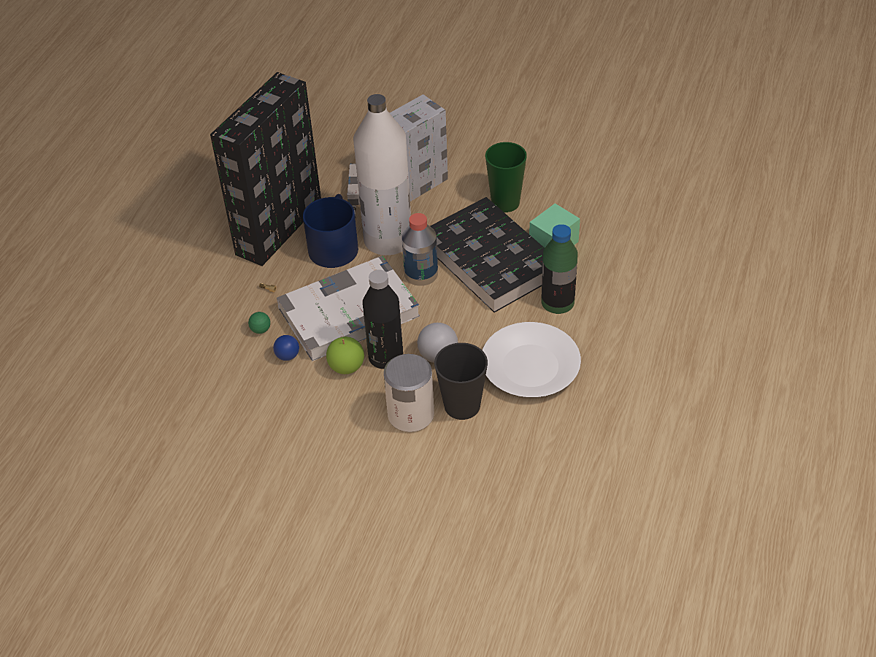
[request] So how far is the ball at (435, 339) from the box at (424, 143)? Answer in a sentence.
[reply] The distance separating the ball at (435, 339) and the box at (424, 143) is roughly 0.43 m.
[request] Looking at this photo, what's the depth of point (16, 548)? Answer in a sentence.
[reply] The range from the camera to point (16, 548) is 1.90 m.
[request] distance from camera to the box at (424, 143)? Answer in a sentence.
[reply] The distance from the camera to the box at (424, 143) is 2.31 m.
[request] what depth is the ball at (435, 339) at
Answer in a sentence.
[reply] The ball at (435, 339) lies at roughly 2.07 m from the camera.
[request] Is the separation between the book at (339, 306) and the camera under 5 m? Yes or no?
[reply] Yes.
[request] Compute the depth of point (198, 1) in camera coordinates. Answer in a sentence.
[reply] Point (198, 1) lies at roughly 2.85 m from the camera.
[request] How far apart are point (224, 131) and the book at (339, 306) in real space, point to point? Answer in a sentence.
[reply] A straight line from point (224, 131) to the book at (339, 306) would be 0.35 m long.
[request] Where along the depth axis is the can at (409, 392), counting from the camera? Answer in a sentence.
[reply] In camera coordinates, the can at (409, 392) has a depth of 1.94 m.
